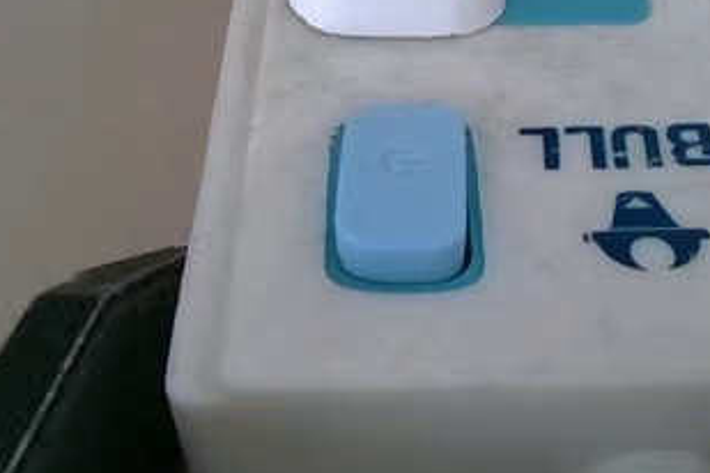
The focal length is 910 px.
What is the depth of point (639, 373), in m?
0.067
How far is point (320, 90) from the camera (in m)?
0.087
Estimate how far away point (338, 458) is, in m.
0.071
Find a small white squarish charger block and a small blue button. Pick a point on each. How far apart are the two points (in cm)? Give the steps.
Small white squarish charger block: at (649, 329), depth ≈ 6.9 cm
Small blue button: at (398, 223), depth ≈ 7.2 cm
Offset across the image ≈ 2.1 cm
Depth offset = 7.2 - 6.9 = 0.3 cm
Distance = √(offset across the image² + depth offset²) = √(2.1² + 0.3²) = 2.1 cm
